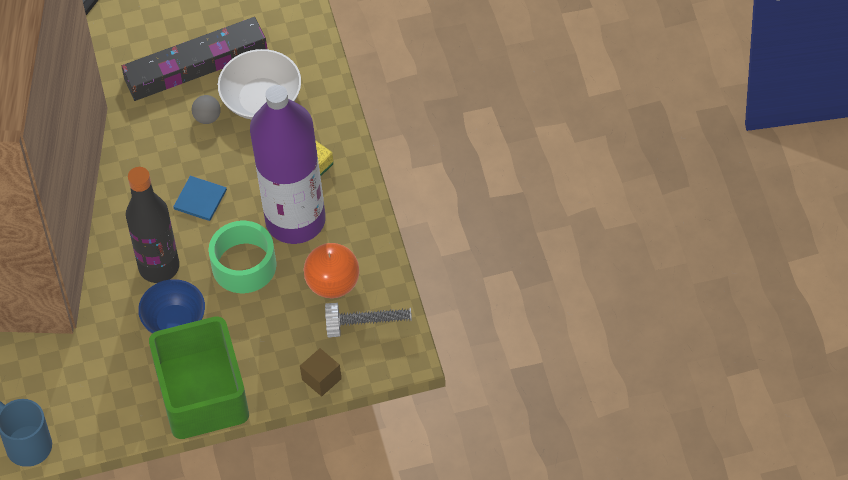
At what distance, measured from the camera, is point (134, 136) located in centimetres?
454.5

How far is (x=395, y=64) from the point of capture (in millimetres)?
5402

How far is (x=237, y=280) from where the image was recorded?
436.0 centimetres

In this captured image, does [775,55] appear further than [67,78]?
Yes

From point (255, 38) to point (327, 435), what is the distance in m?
0.753

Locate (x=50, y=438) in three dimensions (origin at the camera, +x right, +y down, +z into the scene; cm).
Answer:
(-51.7, 27.5, 425.6)

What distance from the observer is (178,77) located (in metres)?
4.576

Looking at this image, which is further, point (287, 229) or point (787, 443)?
point (787, 443)

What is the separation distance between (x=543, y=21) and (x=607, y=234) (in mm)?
462

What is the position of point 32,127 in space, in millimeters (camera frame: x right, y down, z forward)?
(-513, -147, 4025)

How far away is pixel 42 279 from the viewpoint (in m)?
4.245

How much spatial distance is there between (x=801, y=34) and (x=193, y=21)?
1.057 meters

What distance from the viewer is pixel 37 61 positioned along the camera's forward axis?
4.047m

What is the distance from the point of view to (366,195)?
4469 mm

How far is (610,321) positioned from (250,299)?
0.907m

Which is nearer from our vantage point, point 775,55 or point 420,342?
point 420,342

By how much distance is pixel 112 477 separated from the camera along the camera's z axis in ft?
16.347
